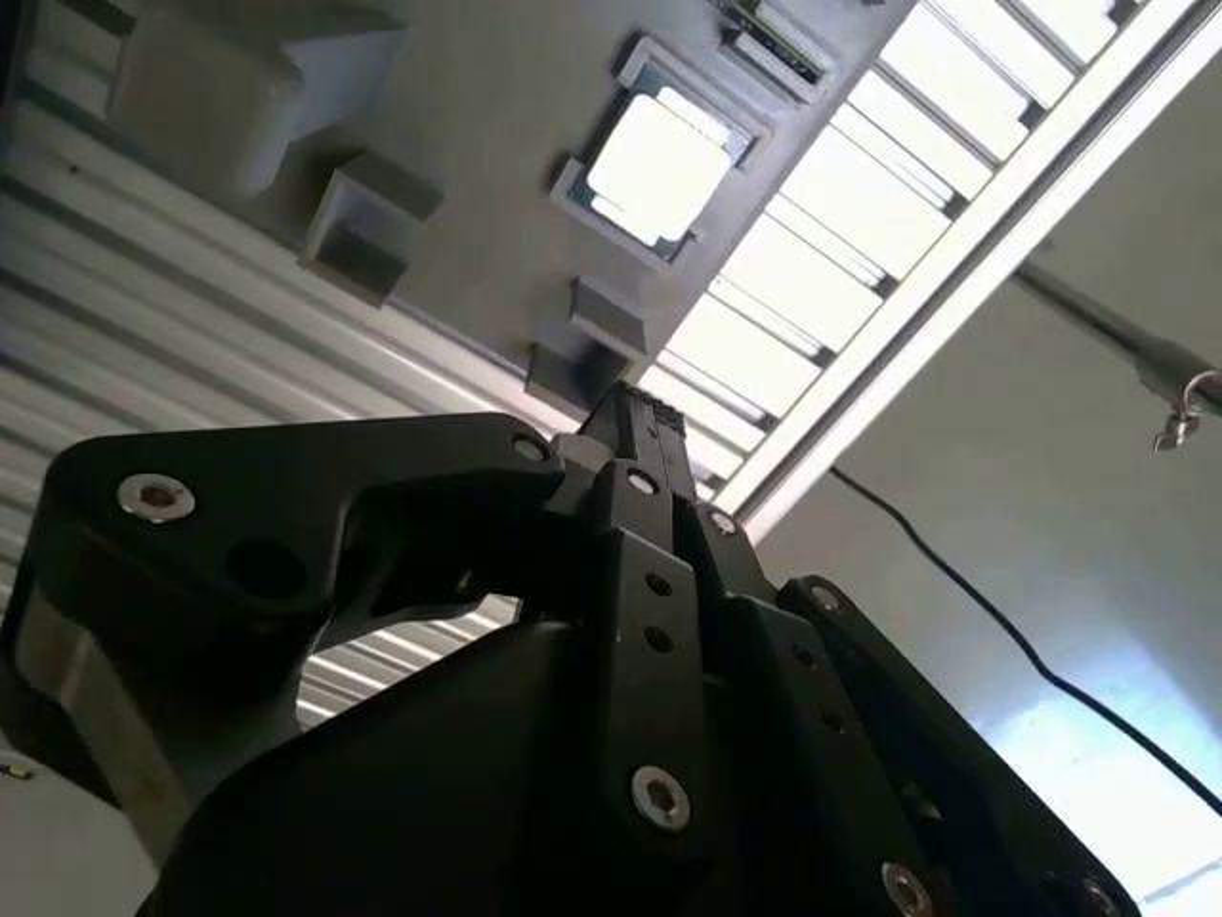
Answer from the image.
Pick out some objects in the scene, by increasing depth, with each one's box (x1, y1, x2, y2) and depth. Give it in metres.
1. white square object: [586, 90, 733, 246]; 0.272 m
2. white slatted rack: [642, 0, 1186, 512]; 0.283 m
3. gray metal rod: [1012, 262, 1222, 416]; 0.458 m

